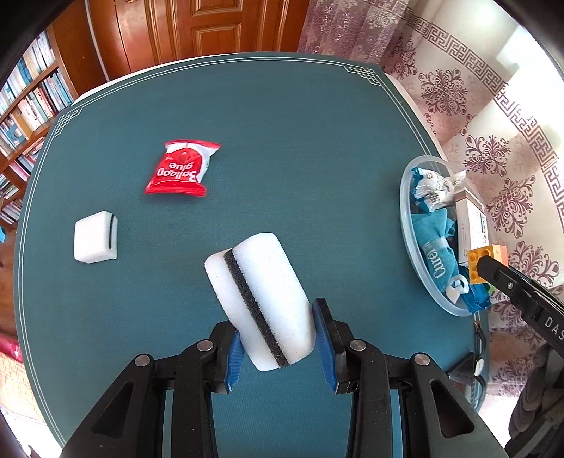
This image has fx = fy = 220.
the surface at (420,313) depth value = 214 millimeters
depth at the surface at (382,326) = 204 millimeters
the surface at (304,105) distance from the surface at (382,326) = 308 millimeters
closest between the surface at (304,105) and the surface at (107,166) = the surface at (107,166)
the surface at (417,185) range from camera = 226 millimeters
